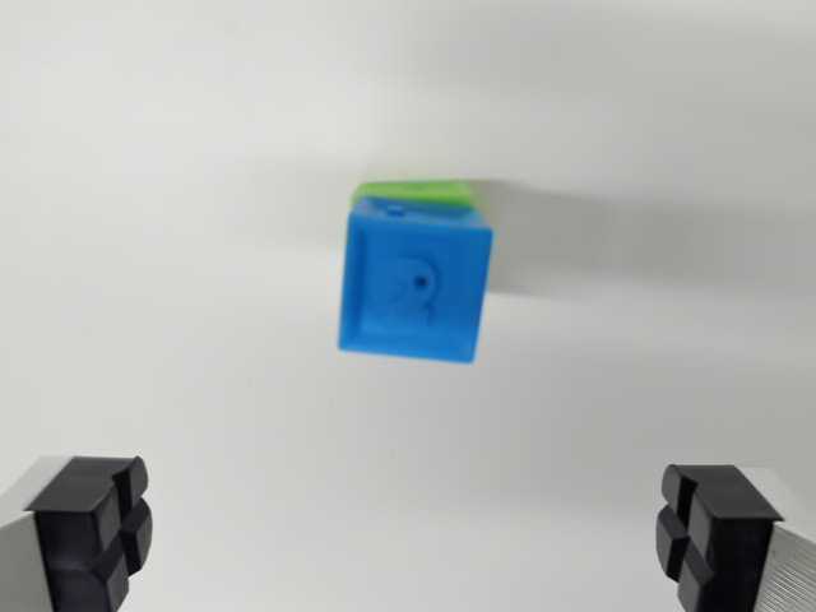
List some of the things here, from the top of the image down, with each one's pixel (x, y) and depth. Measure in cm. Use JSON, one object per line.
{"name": "green block", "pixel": [450, 193], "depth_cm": 29.1}
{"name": "blue cube block", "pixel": [416, 273], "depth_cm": 24.0}

